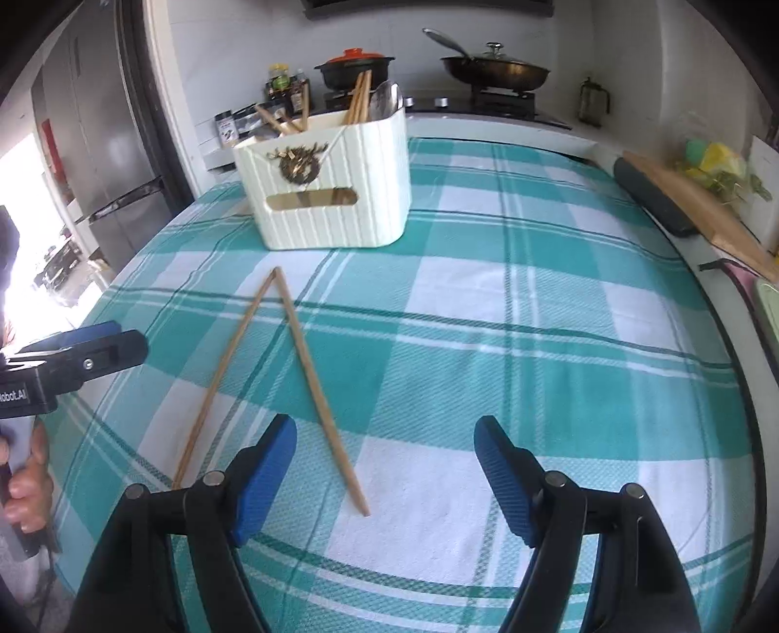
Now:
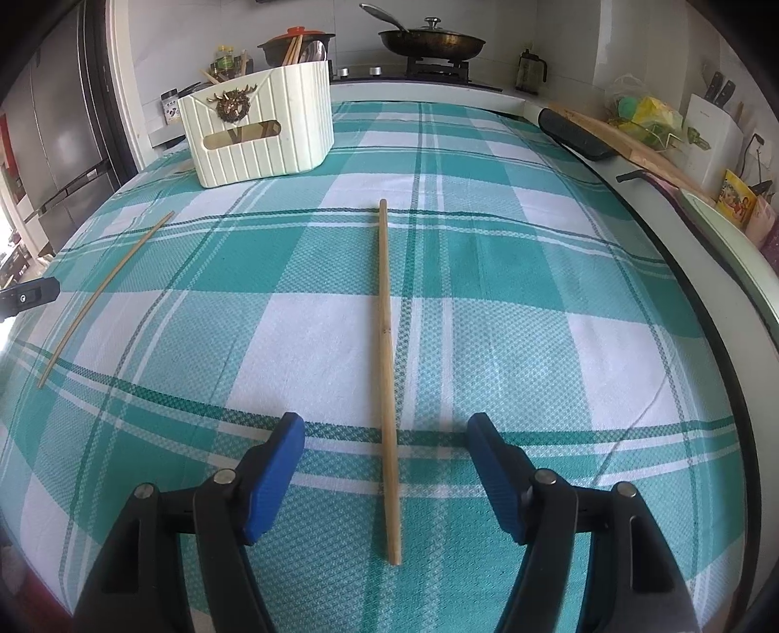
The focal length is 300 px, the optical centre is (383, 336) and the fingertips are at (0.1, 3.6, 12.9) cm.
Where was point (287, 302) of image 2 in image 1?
[381, 451]
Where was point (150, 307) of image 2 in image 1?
[225, 419]
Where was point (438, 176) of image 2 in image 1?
[529, 269]
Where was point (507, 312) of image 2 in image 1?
[589, 471]
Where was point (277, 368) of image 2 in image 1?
[375, 526]
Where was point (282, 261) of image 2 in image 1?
[372, 390]
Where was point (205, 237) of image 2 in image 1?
[278, 331]
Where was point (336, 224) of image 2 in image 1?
[427, 341]
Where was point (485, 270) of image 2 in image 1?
[577, 416]
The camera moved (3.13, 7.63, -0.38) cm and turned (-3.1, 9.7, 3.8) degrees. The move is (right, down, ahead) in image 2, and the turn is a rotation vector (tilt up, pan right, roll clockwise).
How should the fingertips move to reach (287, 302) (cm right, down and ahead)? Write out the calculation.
In image 1: (381, 451)
Lens distortion: small
Corrected for the turn = (381, 451) rotated by (3.1, -9.7, -3.8) degrees = (337, 436)
Shift in y = 436 - 302 = 134 px
Pixels from centre = 436 - 336 = 100 px
Depth = (focal length * move down - pixels from centre * move ahead) / shift = (300 * 7.63 - 100 * (-0.38)) / 134 = (2289 - (-38)) / 134 = 2327 / 134 = 17.4 cm
Right of the camera: about -5.8 cm
Down from the camera: about -2.1 cm
Offset = (right, down, depth) - fingertips = (-5.8, -2.1, 17.4) - (0.1, 3.6, 12.9) = (-5.9, -5.7, 4.5) cm
Between the fingers? no
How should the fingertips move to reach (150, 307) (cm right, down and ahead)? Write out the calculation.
In image 1: (225, 419)
Lens distortion: too large to triangulate
Depth: about 16.6 cm
Right of the camera: about -16.7 cm
Down from the camera: about -2.1 cm
Offset = (right, down, depth) - fingertips = (-16.7, -2.1, 16.6) - (0.1, 3.6, 12.9) = (-16.8, -5.7, 3.7) cm
Between the fingers? no
